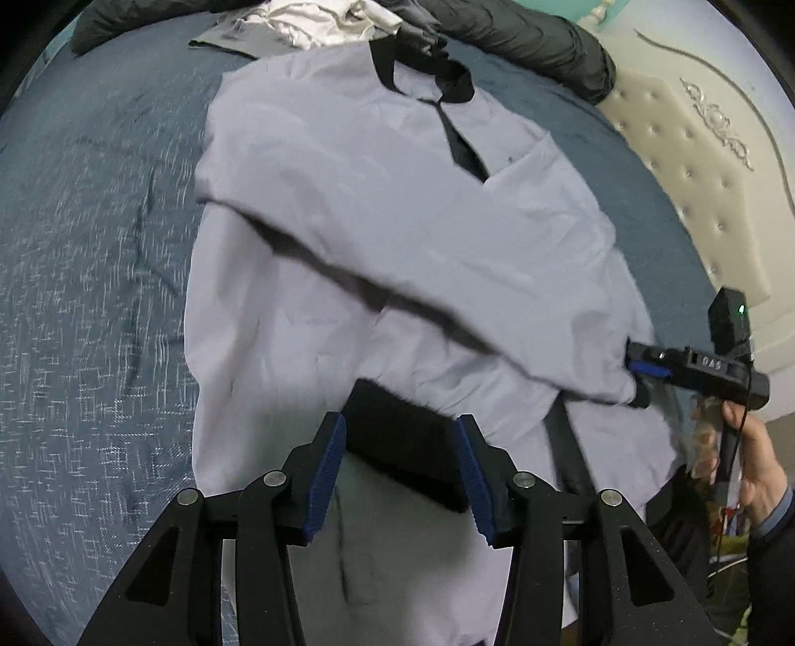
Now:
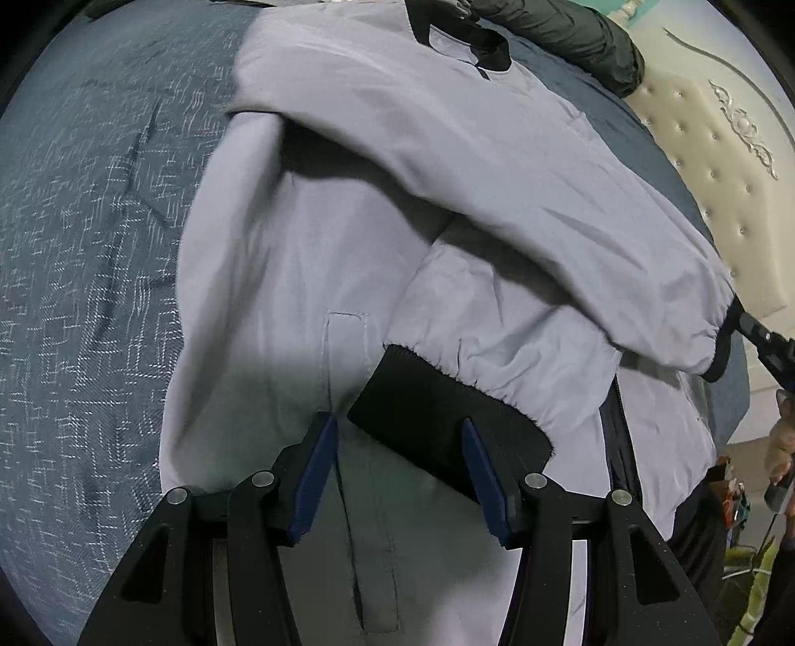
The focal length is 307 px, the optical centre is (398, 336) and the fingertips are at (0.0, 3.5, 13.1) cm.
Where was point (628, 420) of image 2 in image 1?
[577, 428]
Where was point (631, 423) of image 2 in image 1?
[581, 430]
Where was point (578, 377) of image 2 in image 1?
[517, 397]
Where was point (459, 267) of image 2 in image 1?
[407, 316]
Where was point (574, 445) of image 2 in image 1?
[521, 451]
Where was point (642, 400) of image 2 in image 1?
[590, 410]
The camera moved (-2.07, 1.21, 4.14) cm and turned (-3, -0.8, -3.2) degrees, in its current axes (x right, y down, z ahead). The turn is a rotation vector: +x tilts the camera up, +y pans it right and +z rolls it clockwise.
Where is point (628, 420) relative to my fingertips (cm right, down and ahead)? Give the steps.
Match in image 1: (577, 428)
Lens distortion: too large to triangulate
Depth by eye ~ 16.7 cm
Right of the camera ~ 16.5 cm
Down from the camera ~ 6.0 cm
Offset = (right, down, depth) - fingertips = (16.5, 6.0, 16.7) - (0.0, 3.5, 13.1) = (16.5, 2.5, 3.6) cm
Would the fingertips close on that exact spot? no
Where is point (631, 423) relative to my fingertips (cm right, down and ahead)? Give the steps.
Match in image 1: (581, 430)
Lens distortion: too large to triangulate
Depth by eye ~ 16.7 cm
Right of the camera ~ 16.8 cm
Down from the camera ~ 6.3 cm
Offset = (right, down, depth) - fingertips = (16.8, 6.3, 16.7) - (0.0, 3.5, 13.1) = (16.8, 2.8, 3.6) cm
Would the fingertips close on that exact spot? no
